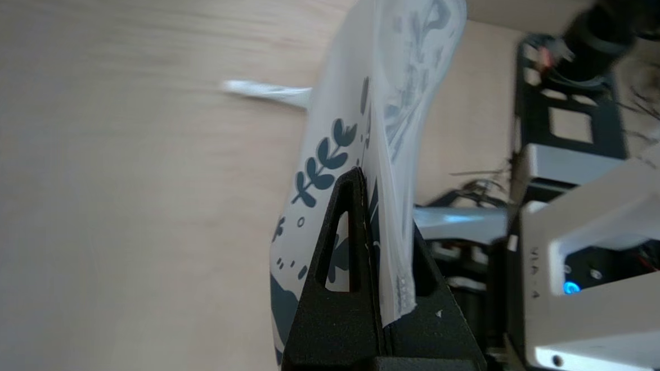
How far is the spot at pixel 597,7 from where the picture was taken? Looking through the camera, the spot at pixel 597,7 is about 46.3 centimetres away.
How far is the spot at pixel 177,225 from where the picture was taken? Looking through the camera, the spot at pixel 177,225 is about 24.7 centimetres away.
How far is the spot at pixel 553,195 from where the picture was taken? Looking through the camera, the spot at pixel 553,195 is about 47.8 centimetres away.
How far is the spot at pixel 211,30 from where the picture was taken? Looking through the camera, the spot at pixel 211,30 is about 31.8 centimetres away.
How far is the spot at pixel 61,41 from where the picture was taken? Looking through the camera, the spot at pixel 61,41 is about 29.4 centimetres away.
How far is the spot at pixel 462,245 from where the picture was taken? Looking through the camera, the spot at pixel 462,245 is about 86.6 centimetres away.
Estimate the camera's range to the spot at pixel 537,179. The camera sees the spot at pixel 537,179 at a depth of 47.8 centimetres.
